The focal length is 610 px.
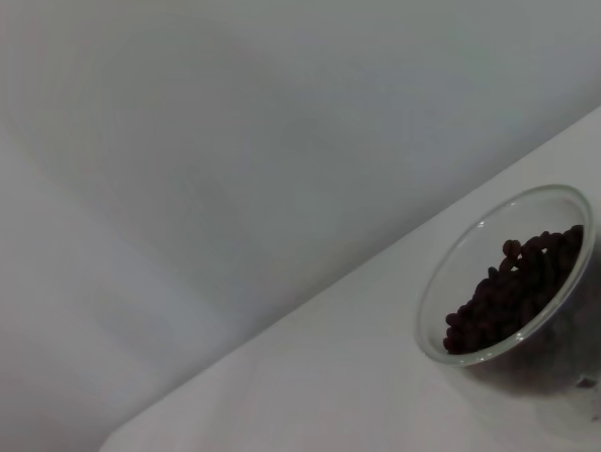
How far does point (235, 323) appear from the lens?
63.5 centimetres

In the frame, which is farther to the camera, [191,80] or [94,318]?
[94,318]

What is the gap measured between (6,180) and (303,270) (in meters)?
0.28

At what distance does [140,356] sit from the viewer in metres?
0.68

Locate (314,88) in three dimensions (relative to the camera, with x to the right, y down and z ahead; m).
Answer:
(0.011, -0.108, 0.481)

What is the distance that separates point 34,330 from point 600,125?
22.55 inches

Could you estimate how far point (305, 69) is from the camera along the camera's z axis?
473 mm

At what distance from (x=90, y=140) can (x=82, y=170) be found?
3.4 cm

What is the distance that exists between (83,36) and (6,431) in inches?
21.85

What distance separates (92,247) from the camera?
594mm

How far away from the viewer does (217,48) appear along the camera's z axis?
0.47 m

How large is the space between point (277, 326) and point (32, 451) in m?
0.43

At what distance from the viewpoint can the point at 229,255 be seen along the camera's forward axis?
0.58 meters

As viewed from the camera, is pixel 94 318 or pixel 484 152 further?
pixel 94 318

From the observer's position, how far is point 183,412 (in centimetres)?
68.4

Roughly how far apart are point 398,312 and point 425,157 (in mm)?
127

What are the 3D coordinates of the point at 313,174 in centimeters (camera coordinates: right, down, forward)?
(1.1, -4.4, 52.4)

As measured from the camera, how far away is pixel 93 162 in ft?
1.80

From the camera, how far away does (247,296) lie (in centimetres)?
61.0

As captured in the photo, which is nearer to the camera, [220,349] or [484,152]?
[484,152]

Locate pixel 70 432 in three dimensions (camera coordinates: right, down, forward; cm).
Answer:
(-29.3, 26.2, 78.9)
